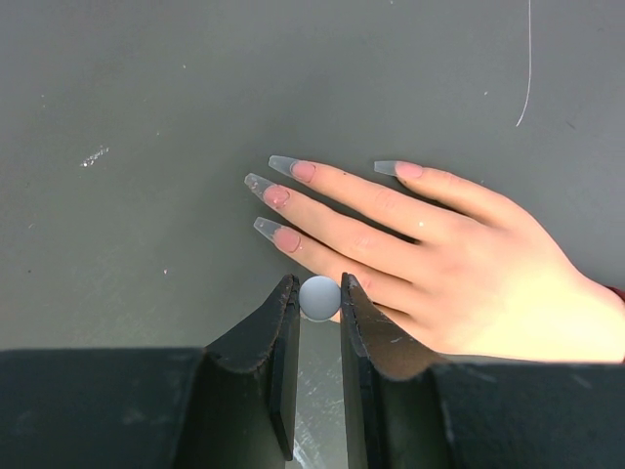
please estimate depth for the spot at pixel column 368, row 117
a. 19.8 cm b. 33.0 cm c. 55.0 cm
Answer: a
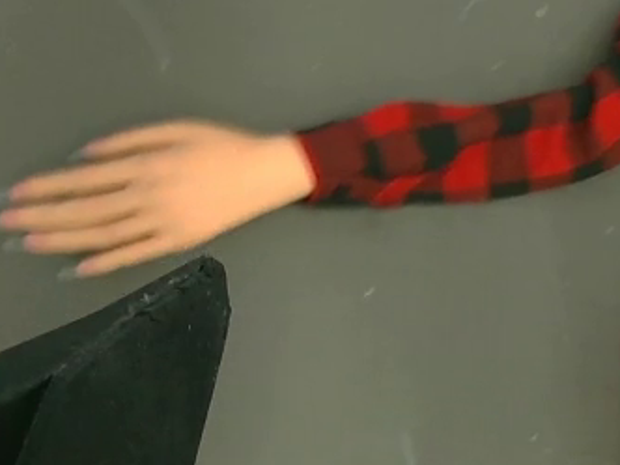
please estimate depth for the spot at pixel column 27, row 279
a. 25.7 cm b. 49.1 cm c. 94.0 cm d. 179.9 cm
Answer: b
